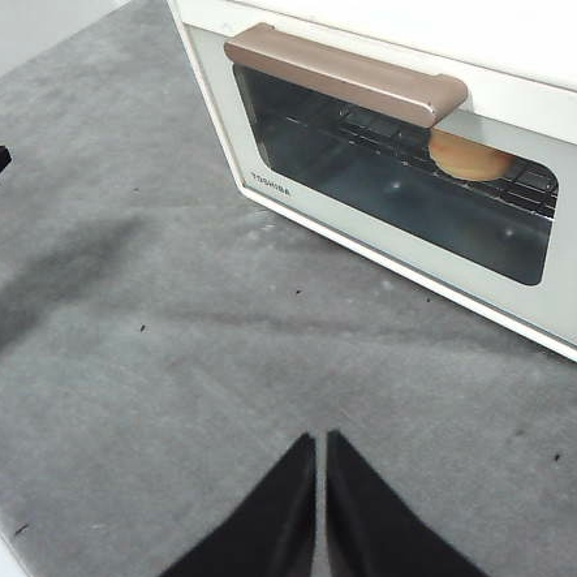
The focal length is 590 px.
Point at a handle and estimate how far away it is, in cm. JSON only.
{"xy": [345, 76], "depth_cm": 27.9}
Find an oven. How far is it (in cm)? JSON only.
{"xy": [439, 169], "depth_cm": 34.8}
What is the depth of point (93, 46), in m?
0.782
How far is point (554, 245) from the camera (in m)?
0.298
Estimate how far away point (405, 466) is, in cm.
35.9
